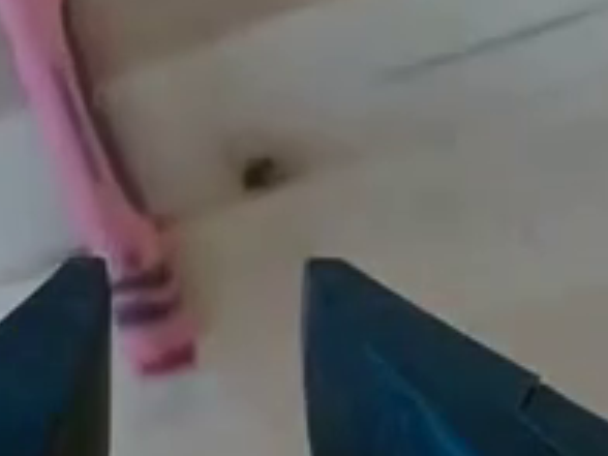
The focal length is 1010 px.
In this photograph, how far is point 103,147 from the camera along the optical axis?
124mm

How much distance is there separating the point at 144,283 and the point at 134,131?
0.019 meters

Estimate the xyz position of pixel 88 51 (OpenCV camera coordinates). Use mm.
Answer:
(-27, -22, 120)

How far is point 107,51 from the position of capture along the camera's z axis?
0.120 meters

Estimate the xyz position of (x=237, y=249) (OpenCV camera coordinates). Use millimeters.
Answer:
(-9, 3, 128)

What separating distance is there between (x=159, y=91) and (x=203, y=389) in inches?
1.58

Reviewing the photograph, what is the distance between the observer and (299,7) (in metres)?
0.119

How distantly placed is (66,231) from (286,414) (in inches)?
1.47

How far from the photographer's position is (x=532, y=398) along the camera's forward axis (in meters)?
0.077

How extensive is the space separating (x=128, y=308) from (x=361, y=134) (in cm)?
3.6

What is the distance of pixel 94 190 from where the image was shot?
124 millimetres

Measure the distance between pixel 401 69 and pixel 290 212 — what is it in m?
0.022

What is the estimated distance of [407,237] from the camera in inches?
5.06

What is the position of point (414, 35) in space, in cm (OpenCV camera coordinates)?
(1.2, -2.3, 12.1)

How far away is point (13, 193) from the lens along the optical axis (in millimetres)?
125

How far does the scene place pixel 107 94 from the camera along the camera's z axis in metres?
0.122

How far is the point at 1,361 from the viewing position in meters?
0.076

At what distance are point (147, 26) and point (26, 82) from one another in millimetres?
16
